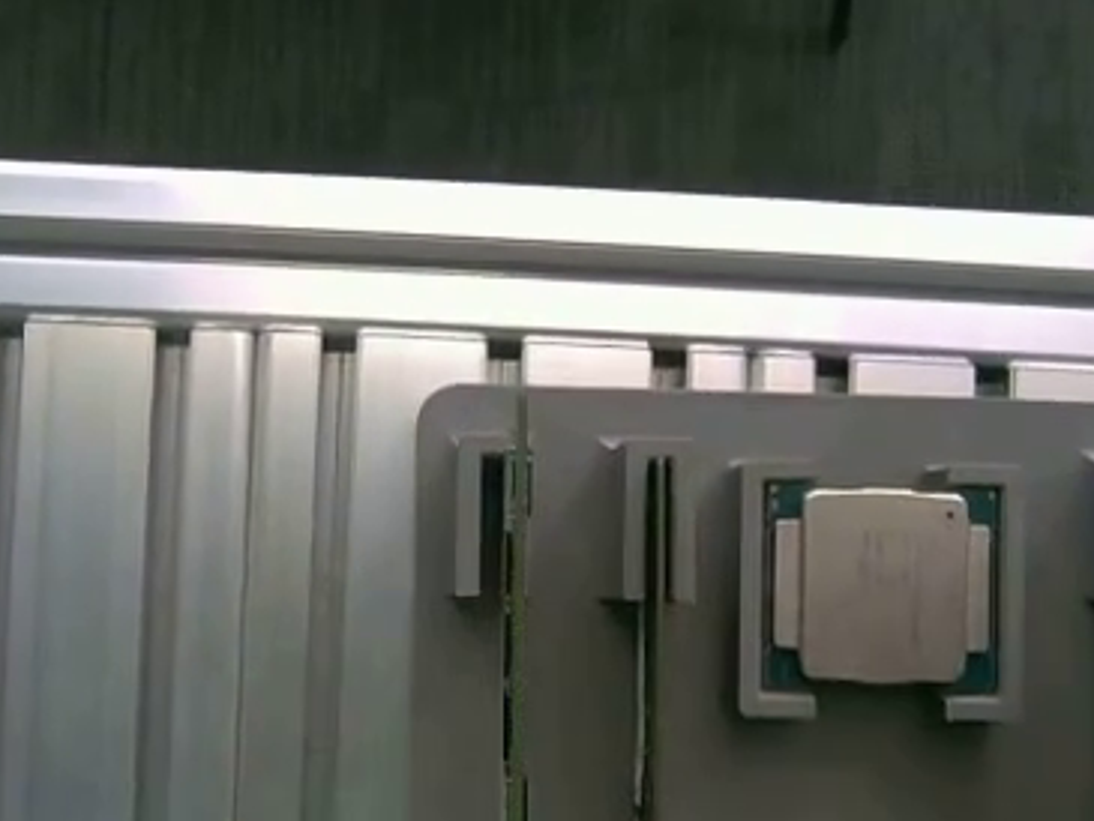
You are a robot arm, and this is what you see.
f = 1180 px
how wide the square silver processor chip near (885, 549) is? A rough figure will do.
approximately 38 mm
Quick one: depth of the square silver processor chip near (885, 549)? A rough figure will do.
approximately 264 mm
